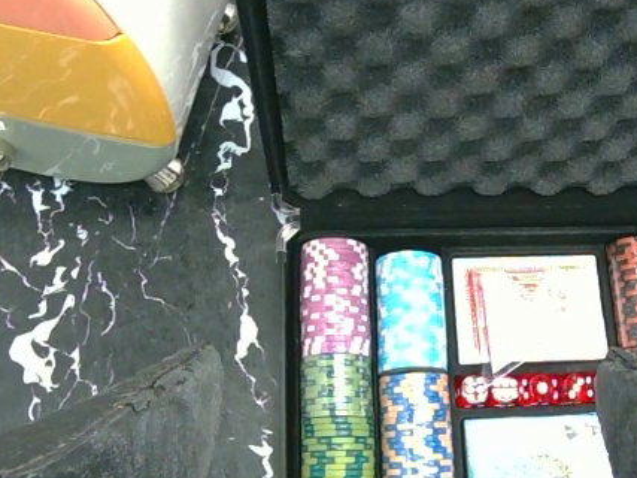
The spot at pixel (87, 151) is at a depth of 0.371 meters.
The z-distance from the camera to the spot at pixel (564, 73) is 0.311 meters.
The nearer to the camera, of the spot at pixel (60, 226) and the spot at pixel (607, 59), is the spot at pixel (607, 59).
